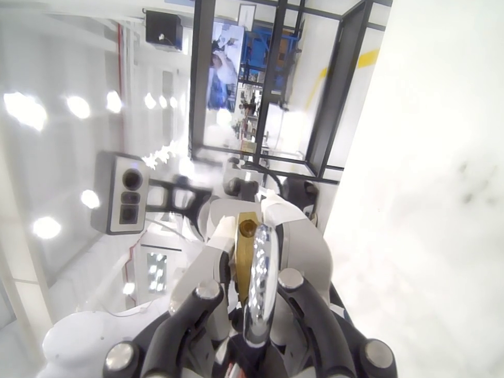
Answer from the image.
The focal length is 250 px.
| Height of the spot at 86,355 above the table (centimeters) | 44 |
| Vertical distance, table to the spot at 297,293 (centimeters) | 19 |
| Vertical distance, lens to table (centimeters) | 22 |
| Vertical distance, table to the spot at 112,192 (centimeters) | 32 |
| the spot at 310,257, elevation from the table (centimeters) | 19 |
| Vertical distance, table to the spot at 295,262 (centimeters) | 19 |
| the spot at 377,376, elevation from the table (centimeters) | 17 |
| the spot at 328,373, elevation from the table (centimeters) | 19 |
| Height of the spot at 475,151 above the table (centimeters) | 0 |
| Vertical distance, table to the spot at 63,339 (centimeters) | 48 |
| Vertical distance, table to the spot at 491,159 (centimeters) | 0 |
